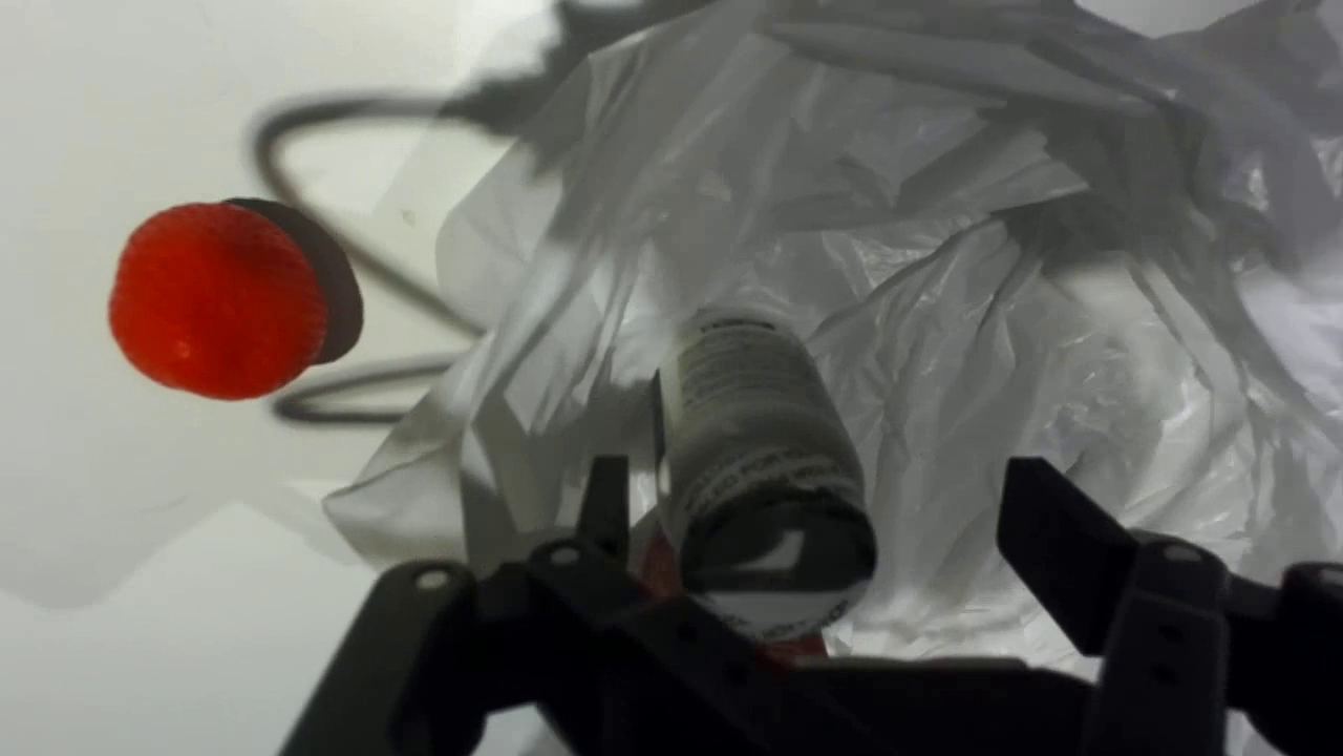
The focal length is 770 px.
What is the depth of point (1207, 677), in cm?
8.5
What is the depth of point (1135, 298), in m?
0.204
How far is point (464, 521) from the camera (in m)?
0.151
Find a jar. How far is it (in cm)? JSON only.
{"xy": [762, 429], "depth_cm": 15.7}
